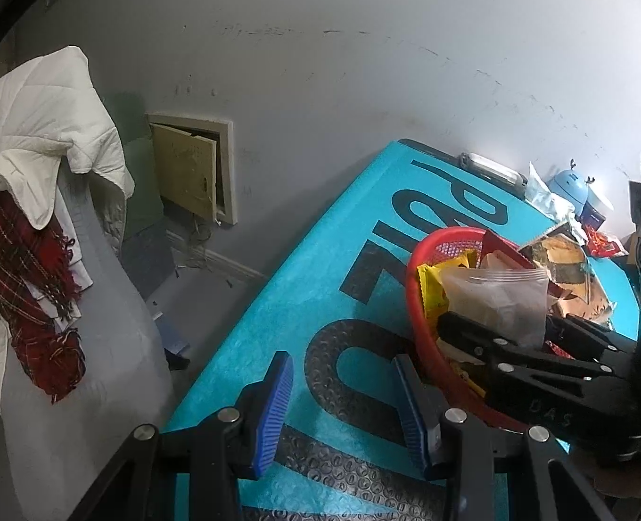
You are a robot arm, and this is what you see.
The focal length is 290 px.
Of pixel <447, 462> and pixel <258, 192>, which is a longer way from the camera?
Pixel <258, 192>.

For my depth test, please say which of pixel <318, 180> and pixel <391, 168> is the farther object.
Pixel <318, 180>.

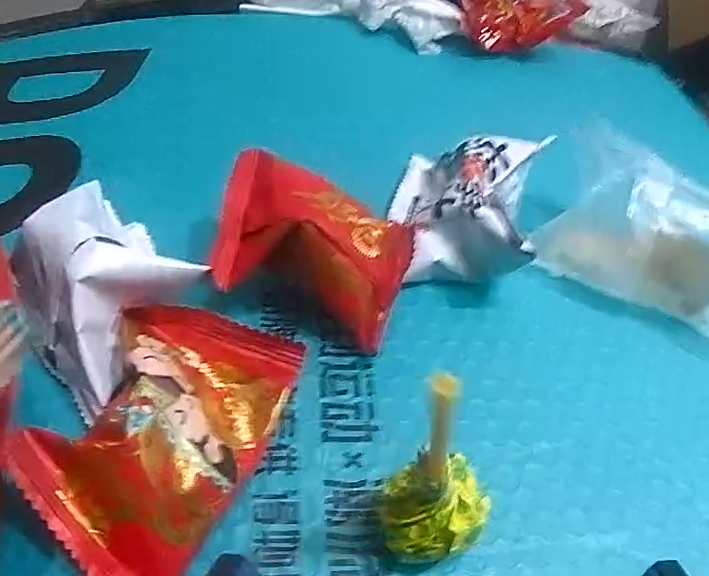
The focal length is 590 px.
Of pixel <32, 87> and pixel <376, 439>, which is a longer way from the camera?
Pixel <32, 87>.

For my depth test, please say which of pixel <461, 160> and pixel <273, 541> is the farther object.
Pixel <461, 160>.

